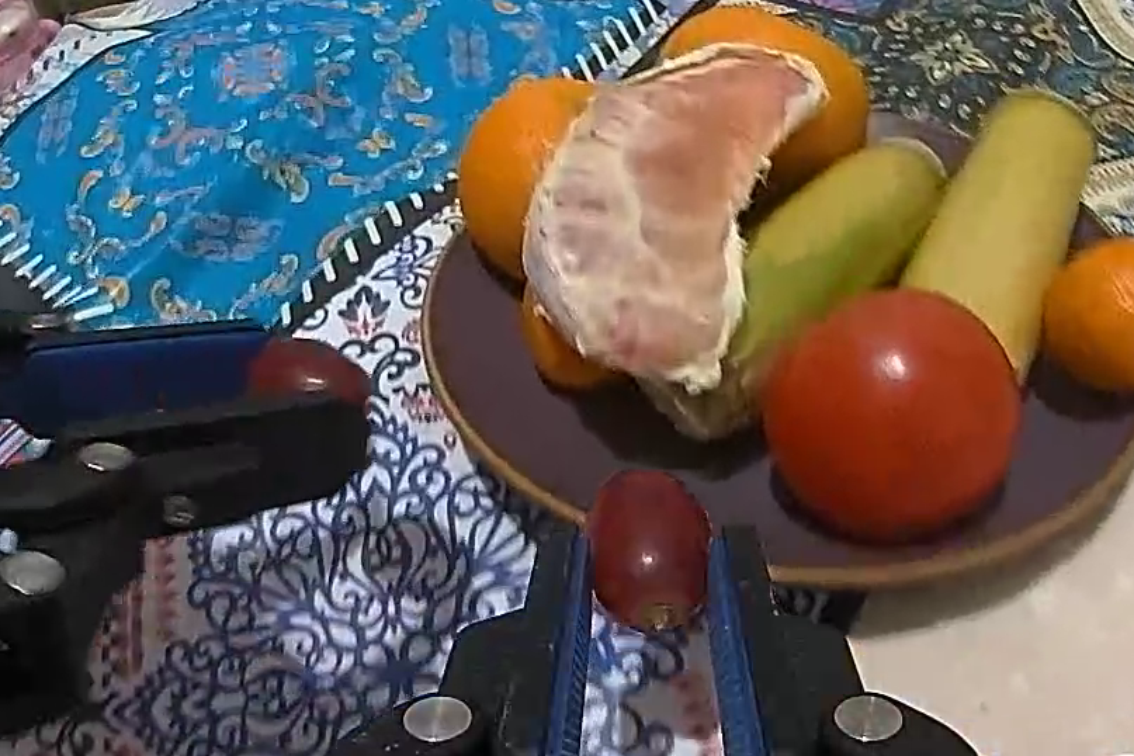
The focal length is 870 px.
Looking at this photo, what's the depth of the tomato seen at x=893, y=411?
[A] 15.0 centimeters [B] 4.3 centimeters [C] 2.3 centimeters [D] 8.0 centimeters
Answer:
[A] 15.0 centimeters
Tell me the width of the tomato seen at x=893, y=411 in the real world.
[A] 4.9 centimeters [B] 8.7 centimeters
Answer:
[A] 4.9 centimeters
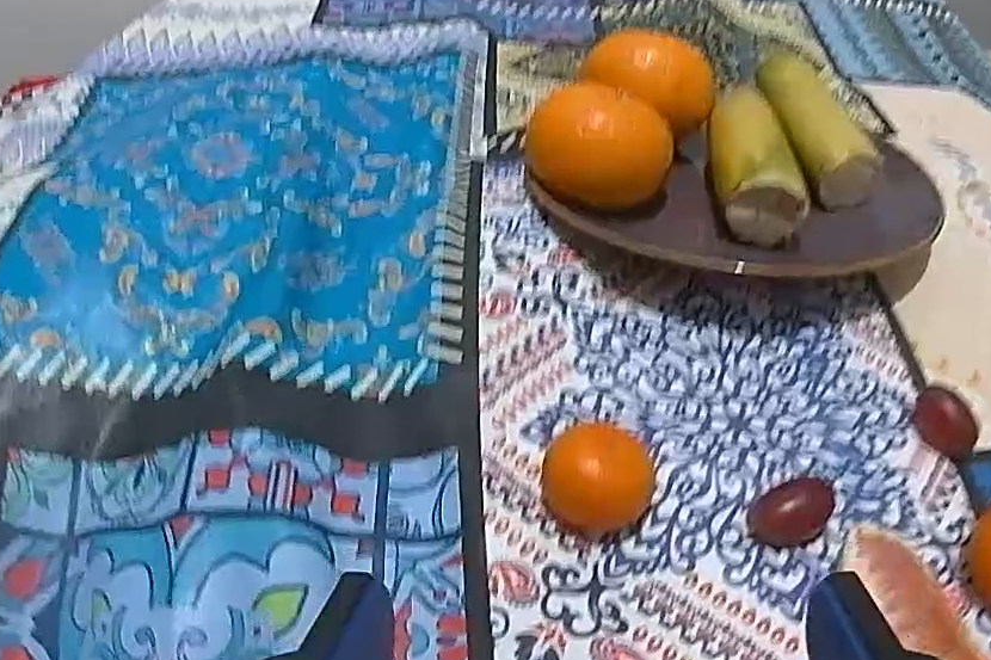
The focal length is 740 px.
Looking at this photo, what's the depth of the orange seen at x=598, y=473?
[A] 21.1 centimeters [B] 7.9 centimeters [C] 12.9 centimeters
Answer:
[A] 21.1 centimeters
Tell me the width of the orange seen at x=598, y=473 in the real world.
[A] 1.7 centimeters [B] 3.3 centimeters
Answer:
[B] 3.3 centimeters
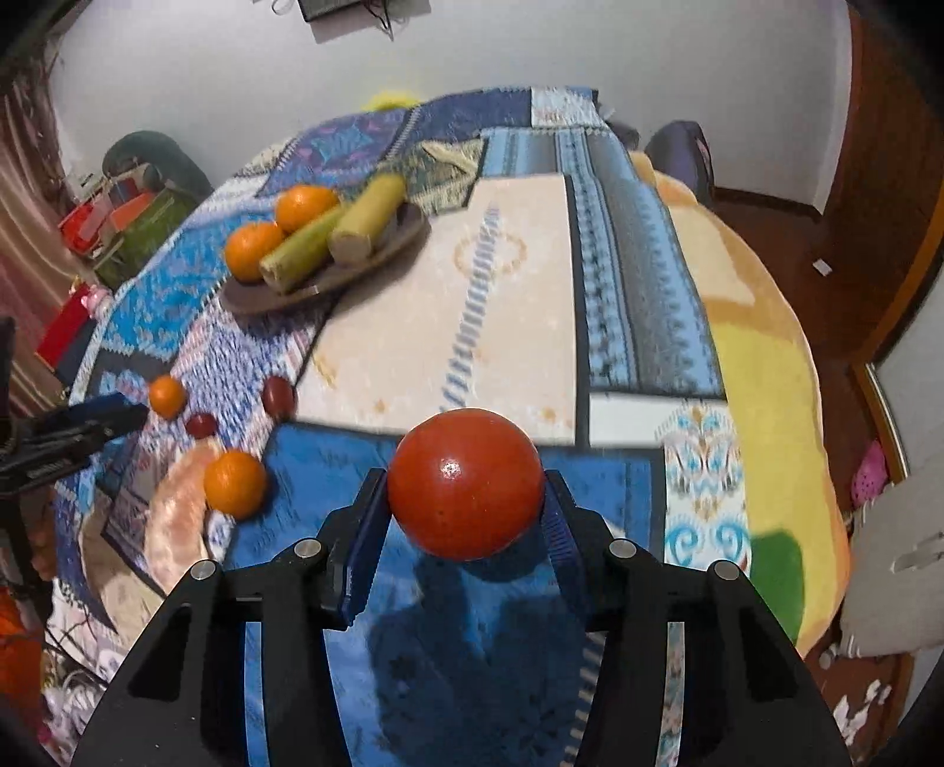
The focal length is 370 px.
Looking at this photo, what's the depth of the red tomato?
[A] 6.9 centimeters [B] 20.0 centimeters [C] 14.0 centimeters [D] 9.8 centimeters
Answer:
[D] 9.8 centimeters
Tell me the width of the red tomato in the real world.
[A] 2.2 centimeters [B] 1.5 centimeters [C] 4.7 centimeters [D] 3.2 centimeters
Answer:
[C] 4.7 centimeters
